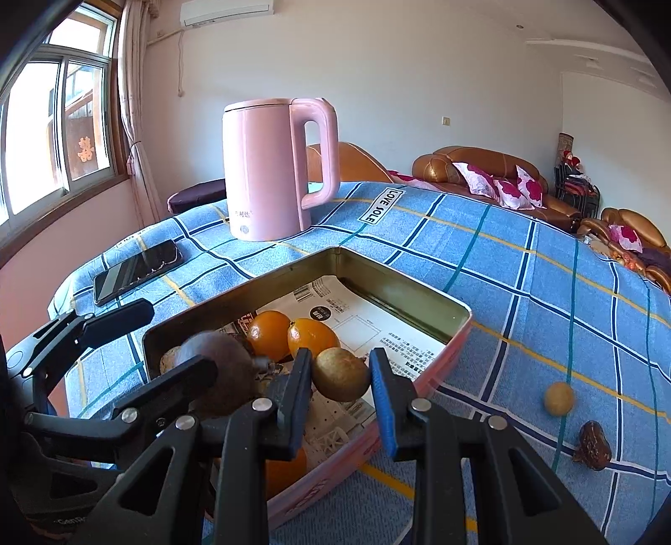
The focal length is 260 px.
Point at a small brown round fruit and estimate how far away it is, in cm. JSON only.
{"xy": [341, 375], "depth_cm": 10.4}
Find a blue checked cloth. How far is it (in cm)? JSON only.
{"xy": [557, 311], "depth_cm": 20.7}
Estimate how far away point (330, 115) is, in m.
0.287
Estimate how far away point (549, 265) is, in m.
0.247
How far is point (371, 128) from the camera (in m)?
2.009
